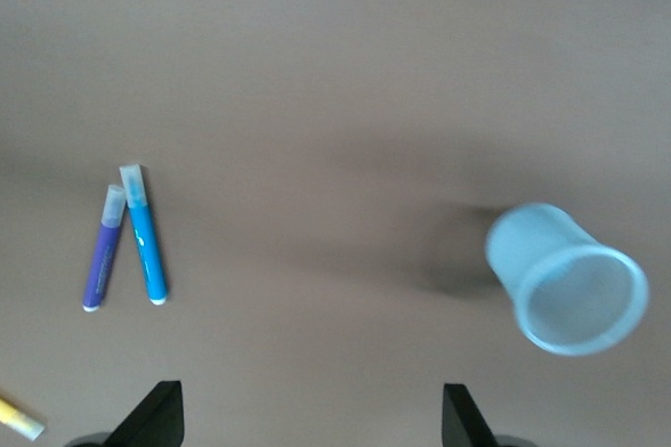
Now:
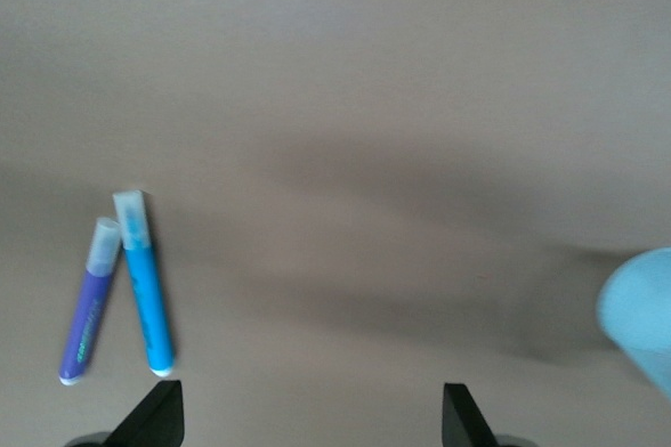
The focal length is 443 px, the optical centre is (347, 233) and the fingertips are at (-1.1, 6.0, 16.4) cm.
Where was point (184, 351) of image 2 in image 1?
[175, 286]
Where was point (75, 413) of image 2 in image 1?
[94, 332]
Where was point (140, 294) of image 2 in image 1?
[141, 242]
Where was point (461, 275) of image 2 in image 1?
[380, 227]
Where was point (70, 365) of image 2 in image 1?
[90, 296]
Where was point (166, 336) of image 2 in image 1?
[160, 275]
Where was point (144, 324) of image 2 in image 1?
[144, 265]
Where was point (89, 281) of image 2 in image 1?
[103, 231]
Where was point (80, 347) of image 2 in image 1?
[98, 282]
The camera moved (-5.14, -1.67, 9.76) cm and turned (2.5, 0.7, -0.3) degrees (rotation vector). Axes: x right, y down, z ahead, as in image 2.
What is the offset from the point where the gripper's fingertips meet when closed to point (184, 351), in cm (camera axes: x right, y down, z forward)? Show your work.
Same point in image 1: (175, 286)
Lens distortion: small
With the camera's turn undone = (175, 286) rotated by (-2.5, -0.7, 0.3) degrees = (167, 305)
Disparity in y = 305 - 351 = -46 px
Pixels from centre = 305 - 233 = 72 px
Depth = (focal length * move down - pixels from centre * move ahead) / disparity = (443 * (-1.67) - 72 * 9.76) / (-46) = (-739.81 - 702.72) / (-46) = -1442.53 / (-46) = 31.4 cm
Right of the camera = (x - centre x) * depth / focal length = (184 - 347) * 31.4 / 443 = -11.6 cm
Down from the camera = (y - centre y) * depth / focal length = (351 - 233) * 31.4 / 443 = 8.4 cm
From the fingertips = (right, down, depth) - fingertips = (-11.6, 8.4, 31.4) - (-1.1, 6.0, 16.4) = (-10.5, 2.4, 15.0) cm
Between the fingers? no
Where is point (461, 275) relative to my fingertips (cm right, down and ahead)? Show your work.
Same point in image 1: (380, 227)
Lens distortion: small
With the camera's turn undone = (380, 227) rotated by (-2.5, -0.7, 0.3) degrees = (375, 246)
Disparity in x = 375 - 461 = -86 px
Pixels from centre = 375 - 347 = 28 px
Depth = (focal length * move right - pixels from centre * move ahead) / disparity = (443 * (-5.14) - 28 * 9.76) / (-86) = (-2277.02 - 273.28) / (-86) = -2550.3 / (-86) = 29.7 cm
Right of the camera = (x - centre x) * depth / focal length = (461 - 347) * 29.7 / 443 = 7.6 cm
Down from the camera = (y - centre y) * depth / focal length = (275 - 233) * 29.7 / 443 = 2.8 cm
From the fingertips = (right, down, depth) - fingertips = (7.6, 2.8, 29.7) - (-1.1, 6.0, 16.4) = (8.7, -3.2, 13.3) cm
Between the fingers? no
